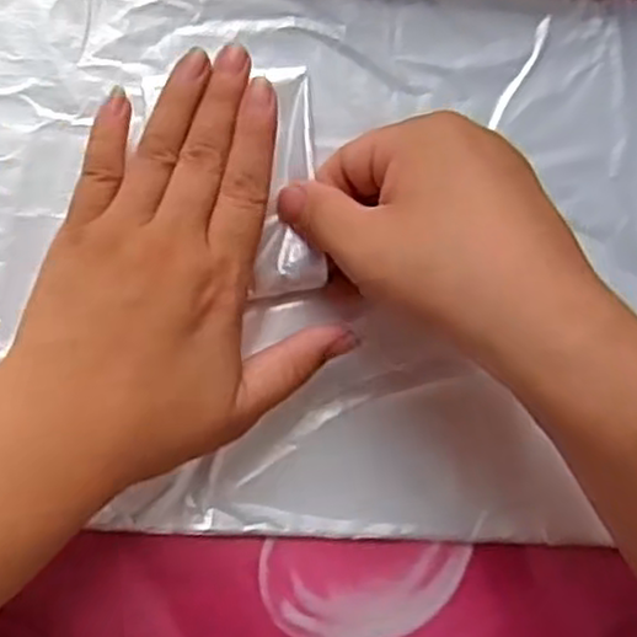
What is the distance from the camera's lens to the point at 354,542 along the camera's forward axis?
34.2cm

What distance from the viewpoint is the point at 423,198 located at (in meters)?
0.270

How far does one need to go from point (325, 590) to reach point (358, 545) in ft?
0.068

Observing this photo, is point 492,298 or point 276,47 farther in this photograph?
point 276,47

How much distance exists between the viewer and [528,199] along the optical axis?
277 mm

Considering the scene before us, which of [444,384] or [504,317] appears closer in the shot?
[504,317]

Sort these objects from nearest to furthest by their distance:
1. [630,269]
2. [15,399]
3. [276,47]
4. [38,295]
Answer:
1. [15,399]
2. [38,295]
3. [276,47]
4. [630,269]

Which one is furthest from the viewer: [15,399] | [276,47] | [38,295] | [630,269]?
[630,269]

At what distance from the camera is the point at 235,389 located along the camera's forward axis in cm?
29.5

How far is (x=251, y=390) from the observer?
298mm

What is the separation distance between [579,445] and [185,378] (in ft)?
0.392

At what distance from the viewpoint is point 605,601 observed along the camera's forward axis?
360 mm

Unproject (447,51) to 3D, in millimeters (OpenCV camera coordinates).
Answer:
(50, -104, 336)

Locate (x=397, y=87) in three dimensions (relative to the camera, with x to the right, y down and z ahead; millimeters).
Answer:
(31, -89, 333)

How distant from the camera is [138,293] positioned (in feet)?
0.891

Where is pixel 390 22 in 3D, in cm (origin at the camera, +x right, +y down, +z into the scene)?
(2.8, -11.4, 33.0)

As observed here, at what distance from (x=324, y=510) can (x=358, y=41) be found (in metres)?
0.178

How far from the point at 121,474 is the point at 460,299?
117 millimetres

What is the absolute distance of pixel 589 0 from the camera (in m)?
0.345

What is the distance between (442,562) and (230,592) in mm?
81

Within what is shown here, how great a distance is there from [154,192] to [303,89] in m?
0.072

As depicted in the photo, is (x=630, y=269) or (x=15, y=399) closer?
(x=15, y=399)

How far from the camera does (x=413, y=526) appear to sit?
0.344m
